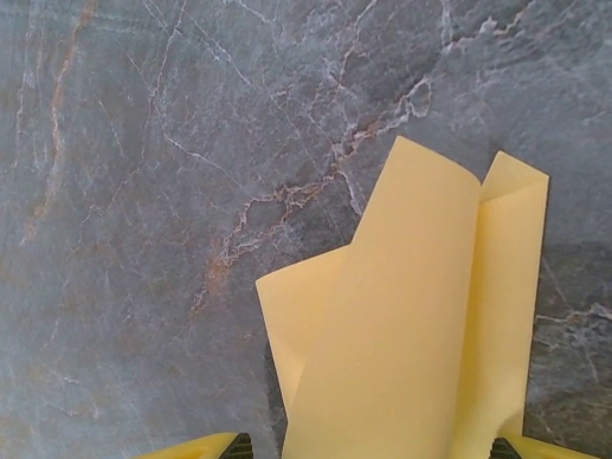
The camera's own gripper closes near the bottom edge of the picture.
The yellow-orange paper sheet located at (399, 330) is located 0.03 m from the end effector's fingertips.
